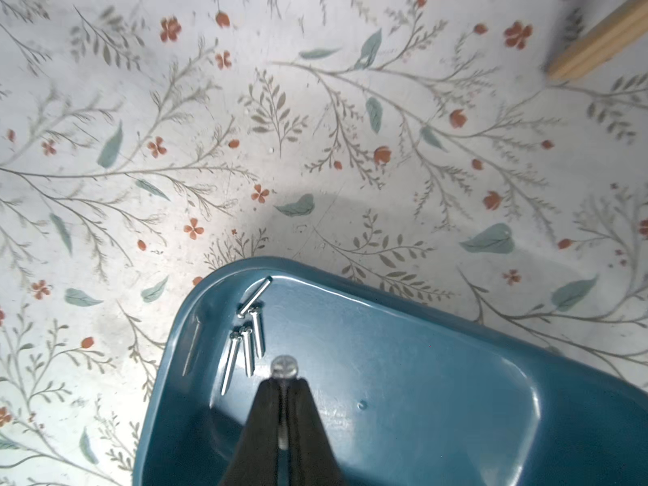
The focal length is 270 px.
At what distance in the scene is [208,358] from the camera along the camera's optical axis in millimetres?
185

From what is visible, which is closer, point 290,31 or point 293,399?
point 293,399

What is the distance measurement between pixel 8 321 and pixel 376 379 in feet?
0.940

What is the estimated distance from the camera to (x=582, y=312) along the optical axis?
0.206 meters

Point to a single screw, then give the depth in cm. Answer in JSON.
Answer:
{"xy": [284, 365], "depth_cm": 9.7}

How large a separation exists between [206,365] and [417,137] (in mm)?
208

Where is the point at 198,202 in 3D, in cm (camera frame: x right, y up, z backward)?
(-9.2, 2.8, -18.8)

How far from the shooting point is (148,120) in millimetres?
182

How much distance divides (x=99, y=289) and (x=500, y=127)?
1.003ft

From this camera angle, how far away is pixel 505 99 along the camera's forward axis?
0.196 metres

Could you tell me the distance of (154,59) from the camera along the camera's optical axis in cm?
18.0

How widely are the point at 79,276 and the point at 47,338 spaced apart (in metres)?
0.055

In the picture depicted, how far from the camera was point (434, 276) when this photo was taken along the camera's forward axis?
0.655 feet

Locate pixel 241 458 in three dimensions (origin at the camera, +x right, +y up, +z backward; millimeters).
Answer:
(-19, -45, -60)

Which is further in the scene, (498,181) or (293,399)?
(498,181)

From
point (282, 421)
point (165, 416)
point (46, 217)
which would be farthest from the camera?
point (46, 217)

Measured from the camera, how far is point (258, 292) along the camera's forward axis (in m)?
0.187

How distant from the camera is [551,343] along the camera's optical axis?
0.675ft
